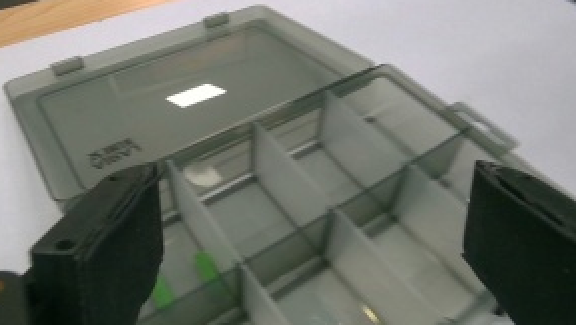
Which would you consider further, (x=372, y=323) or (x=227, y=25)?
(x=227, y=25)

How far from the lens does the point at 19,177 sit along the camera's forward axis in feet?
0.773

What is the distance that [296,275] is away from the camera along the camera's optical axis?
211 mm

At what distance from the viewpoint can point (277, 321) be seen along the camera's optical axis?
0.527 ft

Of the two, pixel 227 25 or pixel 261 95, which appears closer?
pixel 261 95

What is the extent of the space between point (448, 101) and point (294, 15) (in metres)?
0.149

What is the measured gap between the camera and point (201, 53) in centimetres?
31.7

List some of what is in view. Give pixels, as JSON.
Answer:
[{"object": "clear organizer box", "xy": [265, 215]}]

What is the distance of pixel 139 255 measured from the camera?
0.082 metres

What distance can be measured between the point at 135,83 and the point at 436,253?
0.213m

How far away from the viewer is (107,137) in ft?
0.808

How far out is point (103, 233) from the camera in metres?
0.068

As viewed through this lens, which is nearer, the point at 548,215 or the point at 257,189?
the point at 548,215

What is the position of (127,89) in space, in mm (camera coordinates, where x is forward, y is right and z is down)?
(283, -106, -48)

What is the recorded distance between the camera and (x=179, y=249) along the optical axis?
0.214 metres

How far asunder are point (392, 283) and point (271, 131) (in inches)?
4.18

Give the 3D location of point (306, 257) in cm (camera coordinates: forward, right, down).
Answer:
(21.0, 0.8, 4.6)

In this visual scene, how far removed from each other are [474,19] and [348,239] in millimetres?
292
